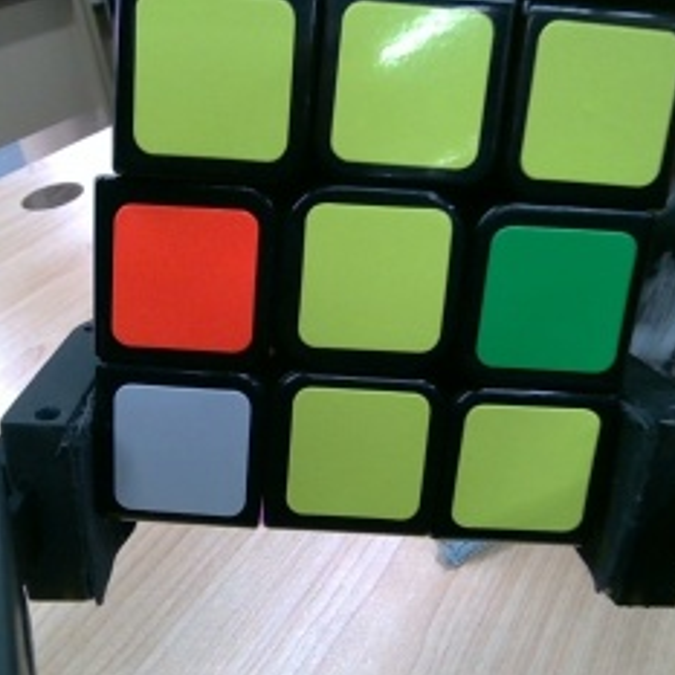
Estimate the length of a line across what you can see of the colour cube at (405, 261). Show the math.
True size ~ 6.4 cm
Edges: (96, 244), (640, 274)
Apparent size = sqrt((640 - 96)**2 + (274 - 244)**2) = 545 px
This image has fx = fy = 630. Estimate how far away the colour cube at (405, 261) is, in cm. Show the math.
Distance from the camera = focal length * true size / apparent size = 630 * 6.4 / 545 = 7.4 cm
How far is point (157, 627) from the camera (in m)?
0.195
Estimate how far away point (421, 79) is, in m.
0.068
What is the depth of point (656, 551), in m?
0.075
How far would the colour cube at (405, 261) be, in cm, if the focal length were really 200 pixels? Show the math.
Distance from the camera = focal length * true size / apparent size = 200 * 6.4 / 545 = 2.3 cm
